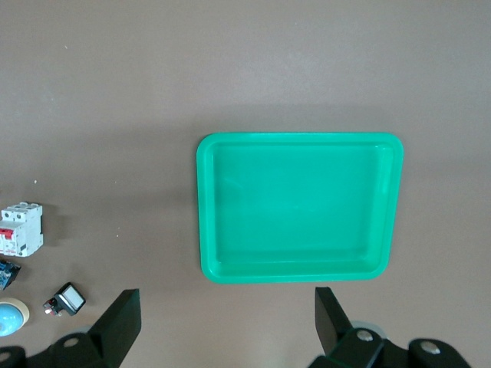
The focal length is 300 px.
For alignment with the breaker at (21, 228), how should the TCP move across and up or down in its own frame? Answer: left by 0.335m, down by 0.041m
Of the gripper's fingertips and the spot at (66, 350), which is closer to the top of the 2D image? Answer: the gripper's fingertips
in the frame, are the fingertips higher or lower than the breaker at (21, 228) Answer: lower
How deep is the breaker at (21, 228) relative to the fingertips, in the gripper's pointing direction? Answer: approx. 0.289m
